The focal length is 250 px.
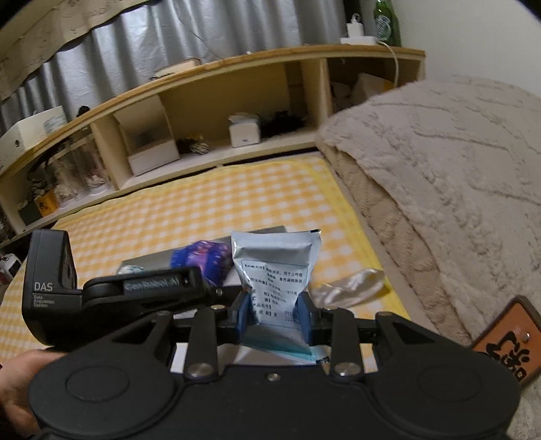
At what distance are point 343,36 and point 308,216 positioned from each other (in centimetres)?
82.8

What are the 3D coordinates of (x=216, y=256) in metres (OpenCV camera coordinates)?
(-0.091, 0.032, 0.374)

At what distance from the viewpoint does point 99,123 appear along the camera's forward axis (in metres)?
0.586

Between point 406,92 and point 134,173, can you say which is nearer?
point 406,92

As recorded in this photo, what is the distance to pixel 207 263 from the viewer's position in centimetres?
35.8

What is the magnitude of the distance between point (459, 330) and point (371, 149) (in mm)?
321

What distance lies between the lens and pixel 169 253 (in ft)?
1.378

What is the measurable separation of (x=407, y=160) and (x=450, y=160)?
0.073m

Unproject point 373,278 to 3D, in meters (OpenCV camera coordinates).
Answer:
(0.138, 0.062, 0.336)

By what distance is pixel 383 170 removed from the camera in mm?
374

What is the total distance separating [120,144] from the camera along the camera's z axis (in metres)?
0.711

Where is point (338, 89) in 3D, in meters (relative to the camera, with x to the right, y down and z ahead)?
(0.225, -0.526, 0.785)

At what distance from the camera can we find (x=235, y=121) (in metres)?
0.736

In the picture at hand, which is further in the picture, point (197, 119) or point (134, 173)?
point (197, 119)

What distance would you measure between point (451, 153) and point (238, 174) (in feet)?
1.717

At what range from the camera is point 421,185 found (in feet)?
1.011

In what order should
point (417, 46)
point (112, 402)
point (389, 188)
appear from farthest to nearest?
1. point (417, 46)
2. point (389, 188)
3. point (112, 402)

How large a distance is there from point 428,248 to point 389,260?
95mm

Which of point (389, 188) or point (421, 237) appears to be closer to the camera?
point (421, 237)

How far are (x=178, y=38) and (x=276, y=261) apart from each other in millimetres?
1009

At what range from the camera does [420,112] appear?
331mm

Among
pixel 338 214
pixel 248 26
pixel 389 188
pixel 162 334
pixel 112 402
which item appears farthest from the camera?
pixel 248 26

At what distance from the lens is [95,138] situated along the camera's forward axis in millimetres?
592
